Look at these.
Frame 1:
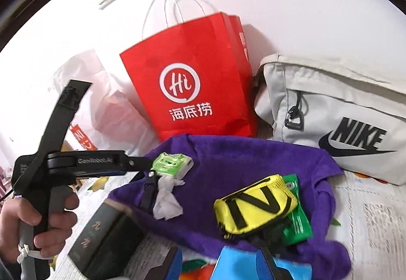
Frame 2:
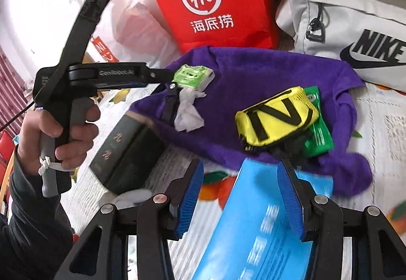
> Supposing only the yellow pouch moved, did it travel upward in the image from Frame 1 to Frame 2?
yes
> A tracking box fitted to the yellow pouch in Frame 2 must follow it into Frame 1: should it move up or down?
down
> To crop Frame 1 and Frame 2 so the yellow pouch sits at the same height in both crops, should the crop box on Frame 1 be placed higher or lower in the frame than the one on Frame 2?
lower
